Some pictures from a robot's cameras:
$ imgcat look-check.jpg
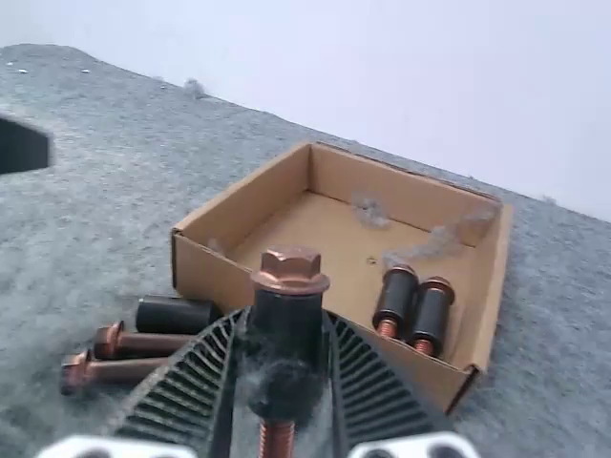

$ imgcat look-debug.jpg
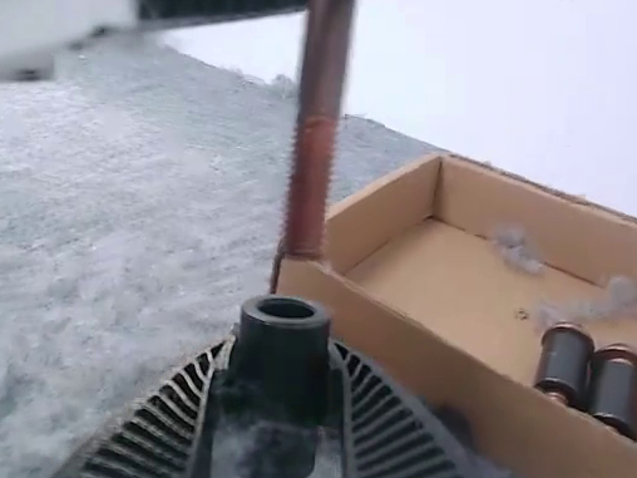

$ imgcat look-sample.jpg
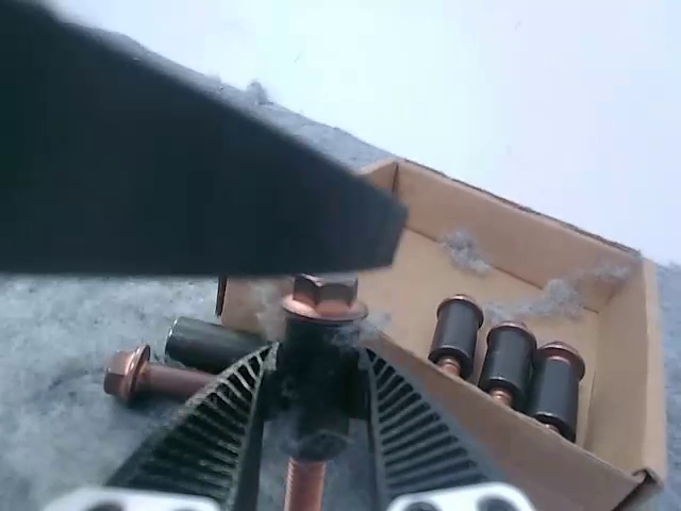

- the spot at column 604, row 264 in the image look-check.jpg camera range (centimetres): 32.4
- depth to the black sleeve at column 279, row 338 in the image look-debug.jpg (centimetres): 11.1
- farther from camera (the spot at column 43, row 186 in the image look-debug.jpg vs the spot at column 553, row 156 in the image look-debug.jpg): spot at column 553, row 156 in the image look-debug.jpg
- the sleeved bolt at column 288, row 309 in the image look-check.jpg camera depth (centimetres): 11.0
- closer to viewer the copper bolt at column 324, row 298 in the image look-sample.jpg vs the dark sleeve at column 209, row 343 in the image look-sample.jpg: copper bolt
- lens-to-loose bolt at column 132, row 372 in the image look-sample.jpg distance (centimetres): 15.7
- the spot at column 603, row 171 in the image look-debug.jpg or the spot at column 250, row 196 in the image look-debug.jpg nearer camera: spot at column 250, row 196 in the image look-debug.jpg
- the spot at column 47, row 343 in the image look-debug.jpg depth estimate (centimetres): 22.1
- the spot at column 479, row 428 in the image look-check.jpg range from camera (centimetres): 20.3
